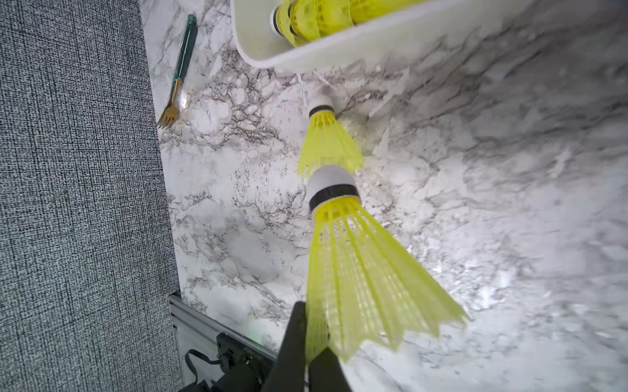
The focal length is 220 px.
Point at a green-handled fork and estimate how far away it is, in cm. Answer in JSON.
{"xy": [168, 117], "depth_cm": 42.5}
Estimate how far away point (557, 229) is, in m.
0.150
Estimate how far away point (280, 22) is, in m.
0.220
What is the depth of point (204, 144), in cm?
39.0
